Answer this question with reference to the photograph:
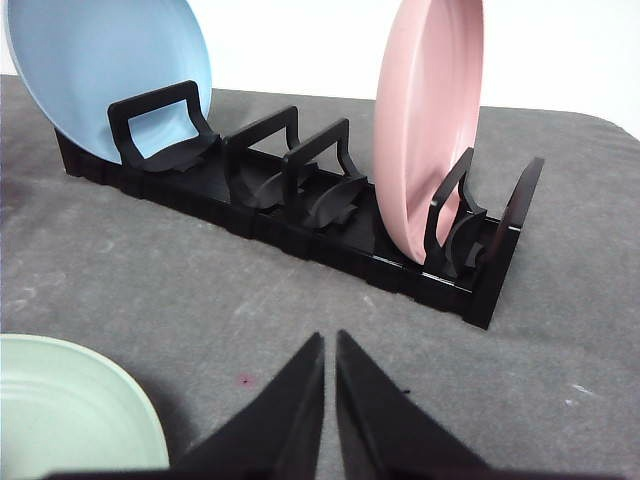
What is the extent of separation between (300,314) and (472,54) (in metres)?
0.24

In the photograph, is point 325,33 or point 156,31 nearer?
point 156,31

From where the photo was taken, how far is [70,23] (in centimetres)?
38.4

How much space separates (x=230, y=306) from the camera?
0.30m

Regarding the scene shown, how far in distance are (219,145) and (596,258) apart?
368mm

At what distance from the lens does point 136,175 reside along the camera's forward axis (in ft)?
1.31

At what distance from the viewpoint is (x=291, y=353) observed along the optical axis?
27.0 centimetres

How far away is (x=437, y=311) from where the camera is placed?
0.31 meters

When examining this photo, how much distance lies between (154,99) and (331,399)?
12.41 inches

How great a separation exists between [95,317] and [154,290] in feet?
0.13

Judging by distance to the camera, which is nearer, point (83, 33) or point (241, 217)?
point (241, 217)

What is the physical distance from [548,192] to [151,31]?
0.43 m

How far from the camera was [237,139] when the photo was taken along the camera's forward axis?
348mm

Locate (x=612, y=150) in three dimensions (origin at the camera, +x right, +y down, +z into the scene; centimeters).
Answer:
(36.5, -11.4, 58.5)

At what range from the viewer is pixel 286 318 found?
29.4cm

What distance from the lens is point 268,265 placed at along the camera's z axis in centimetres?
33.9

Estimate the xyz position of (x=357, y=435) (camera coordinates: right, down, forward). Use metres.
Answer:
(0.005, 0.036, 0.083)

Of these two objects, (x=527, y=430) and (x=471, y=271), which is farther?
(x=471, y=271)

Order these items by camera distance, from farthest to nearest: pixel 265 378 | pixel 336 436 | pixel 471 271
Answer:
pixel 471 271
pixel 265 378
pixel 336 436

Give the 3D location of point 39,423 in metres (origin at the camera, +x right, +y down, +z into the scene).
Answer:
(-0.137, 0.088, 0.214)

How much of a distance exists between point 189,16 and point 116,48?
0.09 meters

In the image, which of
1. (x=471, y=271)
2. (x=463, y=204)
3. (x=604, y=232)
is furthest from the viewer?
(x=604, y=232)

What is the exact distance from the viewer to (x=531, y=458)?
0.739 feet
